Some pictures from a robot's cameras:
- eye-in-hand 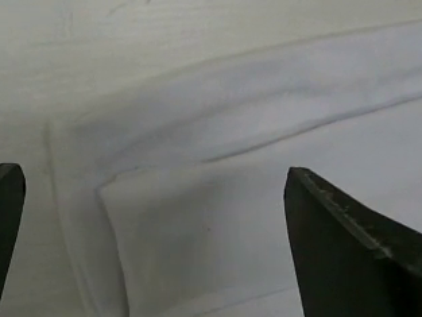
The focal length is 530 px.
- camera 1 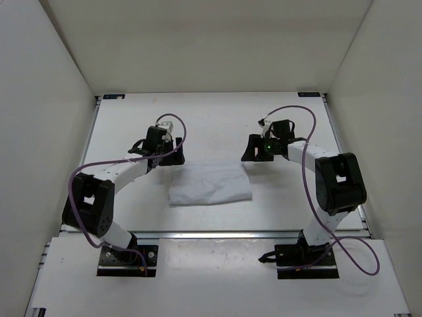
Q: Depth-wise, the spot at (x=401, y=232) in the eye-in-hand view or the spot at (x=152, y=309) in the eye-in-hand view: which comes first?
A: The spot at (x=401, y=232) in the eye-in-hand view.
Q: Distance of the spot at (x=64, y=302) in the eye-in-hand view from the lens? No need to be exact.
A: Approx. 21cm.
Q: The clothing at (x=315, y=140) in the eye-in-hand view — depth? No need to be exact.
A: Approx. 22cm.
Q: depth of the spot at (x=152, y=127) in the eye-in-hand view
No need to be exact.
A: Approx. 20cm.
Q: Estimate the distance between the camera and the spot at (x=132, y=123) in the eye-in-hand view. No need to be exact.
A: Approx. 20cm.
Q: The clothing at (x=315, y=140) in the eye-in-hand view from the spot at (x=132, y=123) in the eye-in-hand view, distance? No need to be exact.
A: Approx. 8cm.
